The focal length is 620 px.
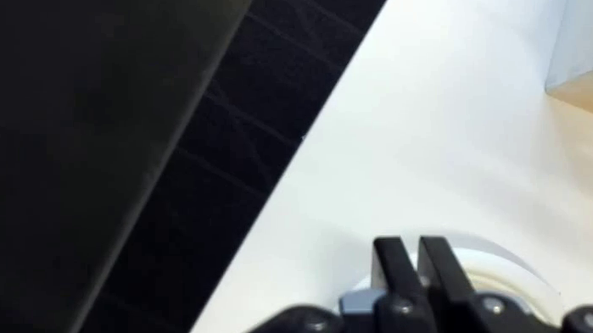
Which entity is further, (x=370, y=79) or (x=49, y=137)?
(x=370, y=79)

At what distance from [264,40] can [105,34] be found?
3.323 feet

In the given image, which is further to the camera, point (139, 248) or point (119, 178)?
point (139, 248)

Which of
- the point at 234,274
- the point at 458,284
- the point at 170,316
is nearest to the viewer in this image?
the point at 458,284

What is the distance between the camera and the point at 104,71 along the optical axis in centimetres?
14.8

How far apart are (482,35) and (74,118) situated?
0.26 meters

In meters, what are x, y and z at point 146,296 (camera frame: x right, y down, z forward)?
(-0.248, 0.214, 1.012)

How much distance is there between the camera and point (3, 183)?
139mm

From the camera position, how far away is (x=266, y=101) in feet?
3.65

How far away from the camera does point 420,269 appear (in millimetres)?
156

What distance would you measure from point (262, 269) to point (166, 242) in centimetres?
76.2

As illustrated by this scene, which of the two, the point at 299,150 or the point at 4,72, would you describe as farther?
the point at 299,150

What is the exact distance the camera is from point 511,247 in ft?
1.08

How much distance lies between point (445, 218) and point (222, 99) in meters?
0.81

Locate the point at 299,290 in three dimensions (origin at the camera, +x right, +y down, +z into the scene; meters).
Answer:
(0.002, 0.061, 0.303)

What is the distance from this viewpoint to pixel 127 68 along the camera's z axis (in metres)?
0.15

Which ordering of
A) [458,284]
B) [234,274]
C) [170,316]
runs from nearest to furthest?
[458,284] → [234,274] → [170,316]

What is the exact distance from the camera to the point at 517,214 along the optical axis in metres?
0.33

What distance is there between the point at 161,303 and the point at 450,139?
784 millimetres

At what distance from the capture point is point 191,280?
102.9 cm

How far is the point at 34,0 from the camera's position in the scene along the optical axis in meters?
0.15

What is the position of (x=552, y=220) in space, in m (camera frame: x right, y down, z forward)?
(0.139, 0.030, 0.338)

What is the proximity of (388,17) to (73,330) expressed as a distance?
0.25 metres
